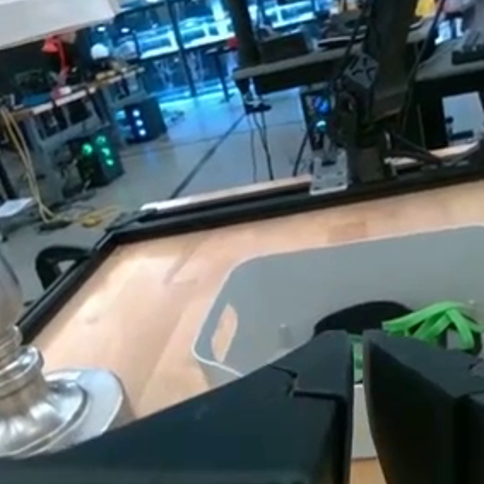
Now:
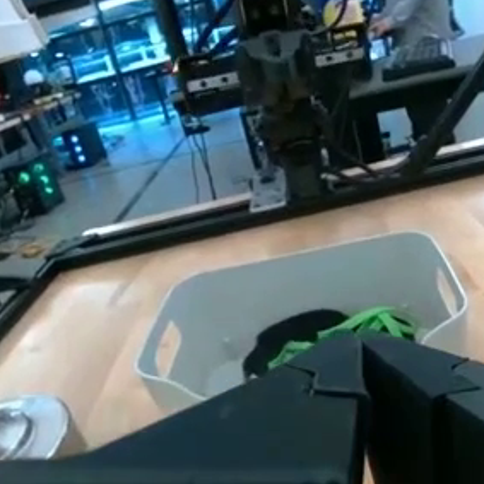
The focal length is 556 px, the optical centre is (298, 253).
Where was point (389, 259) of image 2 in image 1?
[458, 252]
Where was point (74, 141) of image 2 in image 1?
[135, 115]
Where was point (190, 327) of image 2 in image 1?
[247, 311]
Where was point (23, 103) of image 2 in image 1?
[88, 76]
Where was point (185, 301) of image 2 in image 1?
[243, 284]
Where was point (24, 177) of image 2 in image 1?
[87, 148]
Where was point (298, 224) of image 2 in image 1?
[359, 210]
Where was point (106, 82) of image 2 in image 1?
[169, 58]
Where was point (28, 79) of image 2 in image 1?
[94, 53]
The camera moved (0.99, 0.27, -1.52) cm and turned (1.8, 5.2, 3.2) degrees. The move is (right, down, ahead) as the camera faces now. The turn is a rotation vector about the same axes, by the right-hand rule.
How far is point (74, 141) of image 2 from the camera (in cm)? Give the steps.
Match in image 1: (135, 115)
Lens distortion: small
Corrected for the turn = (135, 115) rotated by (-1.8, -5.2, -3.2) degrees = (73, 140)
Disparity in x = 73 - 74 = -1 px, too small to triangulate
Estimated depth ≈ 436.1 cm
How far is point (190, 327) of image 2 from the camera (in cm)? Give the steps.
Match in image 1: (247, 311)
Lens distortion: small
Corrected for the turn = (247, 311) rotated by (-1.8, -5.2, -3.2) degrees = (199, 334)
Disparity in x = 199 - 190 = 9 px, too small to triangulate
Estimated depth ≈ 41.5 cm
